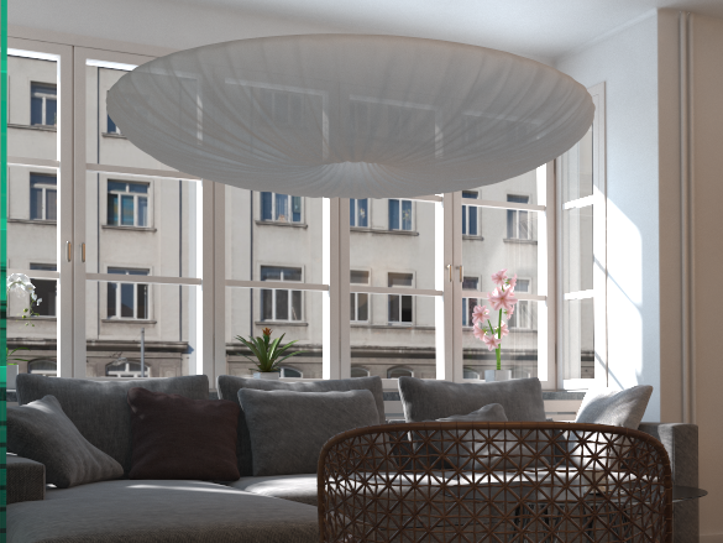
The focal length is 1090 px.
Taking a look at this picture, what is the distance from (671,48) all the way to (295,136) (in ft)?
11.1

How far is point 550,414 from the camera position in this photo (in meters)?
5.97

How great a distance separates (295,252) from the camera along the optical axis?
185 ft

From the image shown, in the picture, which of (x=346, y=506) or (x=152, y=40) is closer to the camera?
(x=346, y=506)

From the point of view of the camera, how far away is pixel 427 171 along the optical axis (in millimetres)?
3333

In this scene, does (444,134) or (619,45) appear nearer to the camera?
(444,134)

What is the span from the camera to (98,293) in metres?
58.7

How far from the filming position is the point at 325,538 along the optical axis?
210 centimetres

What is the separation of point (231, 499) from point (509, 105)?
155cm

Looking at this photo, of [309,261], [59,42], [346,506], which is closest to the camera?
[346,506]

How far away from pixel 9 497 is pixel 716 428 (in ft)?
12.0

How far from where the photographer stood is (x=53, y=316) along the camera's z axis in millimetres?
58550

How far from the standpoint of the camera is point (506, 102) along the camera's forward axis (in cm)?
291

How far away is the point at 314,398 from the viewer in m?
4.97

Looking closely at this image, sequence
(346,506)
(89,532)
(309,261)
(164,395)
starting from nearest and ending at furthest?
1. (346,506)
2. (89,532)
3. (164,395)
4. (309,261)

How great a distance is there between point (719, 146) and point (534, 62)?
330 centimetres

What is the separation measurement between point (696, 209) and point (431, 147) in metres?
3.08

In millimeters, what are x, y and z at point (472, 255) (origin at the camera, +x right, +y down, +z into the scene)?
(5644, -795, 55520)

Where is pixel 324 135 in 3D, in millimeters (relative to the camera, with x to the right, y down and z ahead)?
(-97, -358, 2975)

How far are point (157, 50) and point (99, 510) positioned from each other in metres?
3.03

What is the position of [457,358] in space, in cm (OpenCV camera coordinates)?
(54, 49, 614)

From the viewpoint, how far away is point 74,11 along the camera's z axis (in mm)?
5511

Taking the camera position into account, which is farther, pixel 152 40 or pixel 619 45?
pixel 619 45
